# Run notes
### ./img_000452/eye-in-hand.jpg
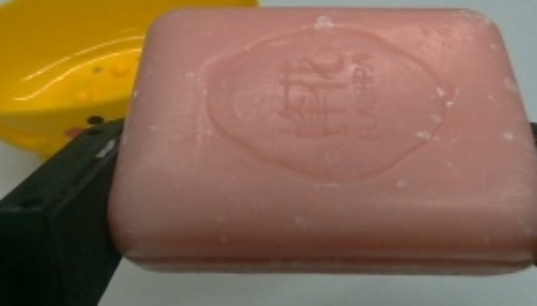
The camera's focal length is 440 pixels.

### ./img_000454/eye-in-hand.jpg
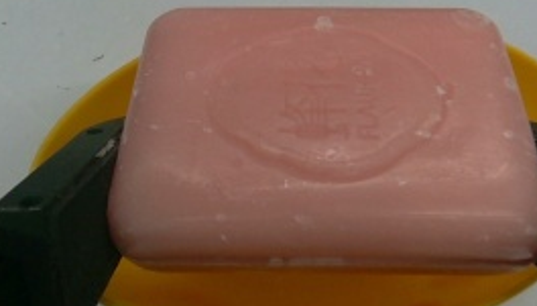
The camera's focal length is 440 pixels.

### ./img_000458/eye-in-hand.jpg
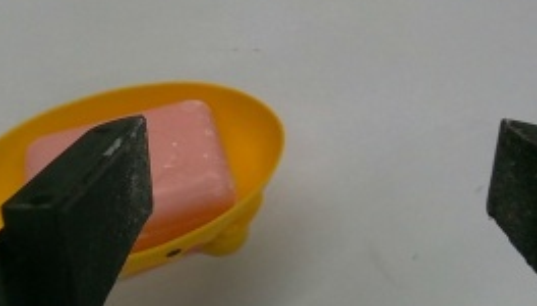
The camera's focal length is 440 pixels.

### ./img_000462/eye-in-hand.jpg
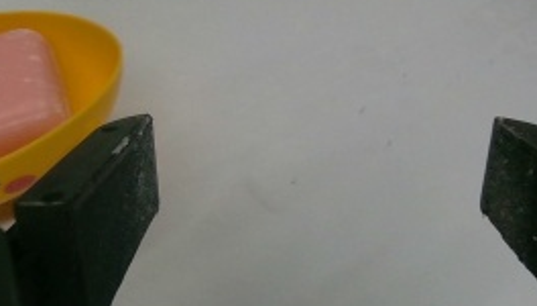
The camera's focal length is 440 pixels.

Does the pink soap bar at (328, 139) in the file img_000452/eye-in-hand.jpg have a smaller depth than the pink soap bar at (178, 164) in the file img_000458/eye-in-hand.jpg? Yes.
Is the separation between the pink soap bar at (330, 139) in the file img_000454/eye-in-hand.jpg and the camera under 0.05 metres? No.
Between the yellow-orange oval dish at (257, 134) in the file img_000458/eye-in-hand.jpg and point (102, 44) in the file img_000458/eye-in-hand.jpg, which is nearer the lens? The yellow-orange oval dish at (257, 134) in the file img_000458/eye-in-hand.jpg.
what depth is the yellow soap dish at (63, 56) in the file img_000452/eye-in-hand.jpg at 0.199 metres.
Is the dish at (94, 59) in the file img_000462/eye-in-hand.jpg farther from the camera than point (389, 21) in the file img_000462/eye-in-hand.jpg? No.
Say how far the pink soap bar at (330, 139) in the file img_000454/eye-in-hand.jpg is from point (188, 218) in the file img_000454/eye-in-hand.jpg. 0.026 metres.
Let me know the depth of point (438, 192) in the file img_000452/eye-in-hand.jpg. 0.071 metres.
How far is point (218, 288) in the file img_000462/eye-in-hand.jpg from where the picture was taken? 0.174 metres.
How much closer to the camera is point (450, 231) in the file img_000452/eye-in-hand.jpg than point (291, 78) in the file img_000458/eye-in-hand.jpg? 0.199 metres.
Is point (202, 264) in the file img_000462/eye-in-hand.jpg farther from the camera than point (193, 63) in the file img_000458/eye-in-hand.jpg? No.
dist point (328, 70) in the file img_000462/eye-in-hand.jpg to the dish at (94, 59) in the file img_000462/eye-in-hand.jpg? 0.119 metres.
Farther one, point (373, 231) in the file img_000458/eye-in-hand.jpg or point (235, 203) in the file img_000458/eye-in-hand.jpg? Point (373, 231) in the file img_000458/eye-in-hand.jpg.
